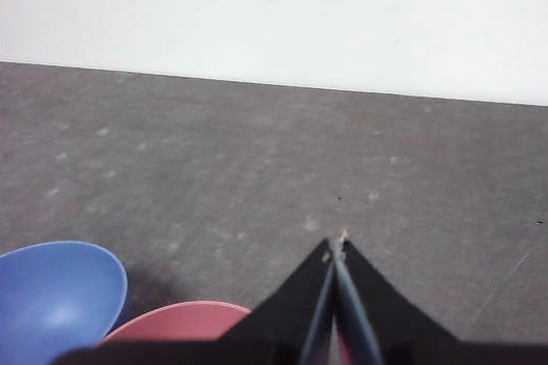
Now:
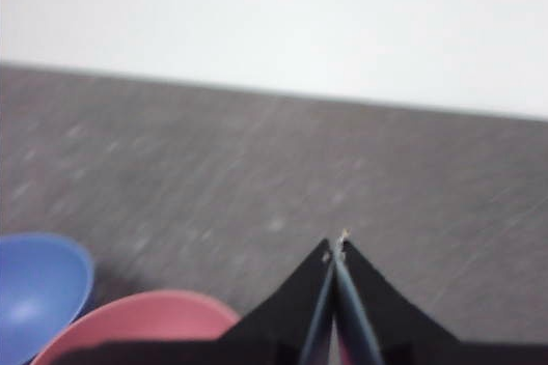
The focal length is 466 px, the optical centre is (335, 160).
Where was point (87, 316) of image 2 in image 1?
[127, 324]
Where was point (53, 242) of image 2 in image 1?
[87, 246]
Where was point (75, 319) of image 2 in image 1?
[114, 326]
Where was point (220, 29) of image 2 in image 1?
[248, 24]
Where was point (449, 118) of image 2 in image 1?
[487, 111]
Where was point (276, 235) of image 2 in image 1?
[312, 236]
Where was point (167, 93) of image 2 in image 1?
[196, 91]
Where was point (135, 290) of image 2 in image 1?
[170, 295]
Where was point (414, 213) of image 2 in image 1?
[455, 211]
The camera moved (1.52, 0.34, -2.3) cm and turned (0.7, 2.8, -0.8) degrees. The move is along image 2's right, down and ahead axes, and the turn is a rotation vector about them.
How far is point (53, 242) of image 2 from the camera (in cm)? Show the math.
Same point in image 1: (87, 246)
Lens distortion: small
Corrected for the turn = (87, 246) rotated by (-0.7, -2.8, 0.8) degrees = (55, 251)
Disparity in y = 251 − 242 = 9 px, too small to triangulate
Depth by eye ≈ 40.2 cm
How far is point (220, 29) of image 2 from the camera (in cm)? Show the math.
Same point in image 1: (248, 24)
Lens distortion: small
Corrected for the turn = (248, 24) rotated by (-0.7, -2.8, 0.8) degrees = (226, 27)
Disparity in x = 226 − 220 = 6 px, too small to triangulate
Depth by eye ≈ 79.0 cm
